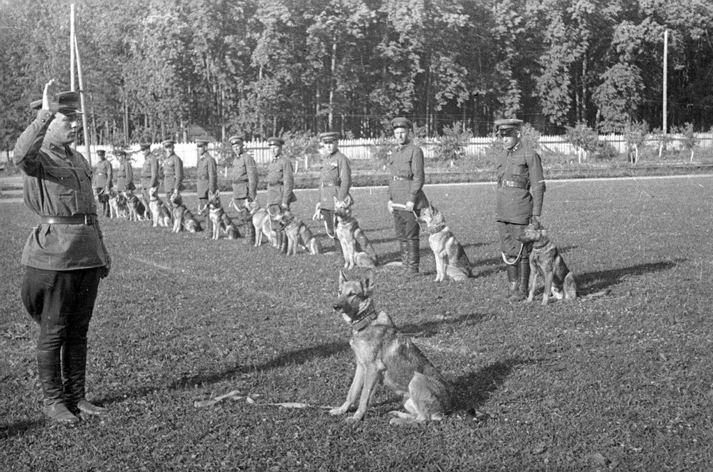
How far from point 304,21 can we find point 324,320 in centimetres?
4066

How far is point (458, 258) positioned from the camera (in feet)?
36.1

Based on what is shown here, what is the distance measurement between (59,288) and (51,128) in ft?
3.81

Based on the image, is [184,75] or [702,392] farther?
[184,75]

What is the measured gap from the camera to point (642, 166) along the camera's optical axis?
41.3m

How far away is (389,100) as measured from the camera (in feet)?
165

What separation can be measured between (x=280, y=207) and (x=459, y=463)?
10632 mm

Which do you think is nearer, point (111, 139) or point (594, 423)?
point (594, 423)

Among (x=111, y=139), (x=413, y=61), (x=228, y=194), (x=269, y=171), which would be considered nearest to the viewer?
(x=269, y=171)

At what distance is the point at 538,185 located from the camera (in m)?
9.07

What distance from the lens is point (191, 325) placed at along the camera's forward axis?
854 cm

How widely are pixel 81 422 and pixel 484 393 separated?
122 inches

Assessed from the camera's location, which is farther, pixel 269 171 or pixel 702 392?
pixel 269 171

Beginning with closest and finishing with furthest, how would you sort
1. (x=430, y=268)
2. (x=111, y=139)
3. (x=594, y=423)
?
(x=594, y=423), (x=430, y=268), (x=111, y=139)

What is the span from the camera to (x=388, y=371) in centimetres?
535

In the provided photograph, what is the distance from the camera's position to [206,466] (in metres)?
4.73

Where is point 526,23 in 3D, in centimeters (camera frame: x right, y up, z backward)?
(1208, 1507, -5297)

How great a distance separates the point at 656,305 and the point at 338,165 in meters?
6.31

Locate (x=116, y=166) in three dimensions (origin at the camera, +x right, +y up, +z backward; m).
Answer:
(-13.21, 3.83, -41.09)

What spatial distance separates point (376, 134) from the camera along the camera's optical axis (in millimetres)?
49812

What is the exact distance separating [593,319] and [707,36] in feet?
194

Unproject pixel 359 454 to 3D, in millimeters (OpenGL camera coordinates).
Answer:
(20, -1425, -4863)

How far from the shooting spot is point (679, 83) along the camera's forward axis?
65688 millimetres
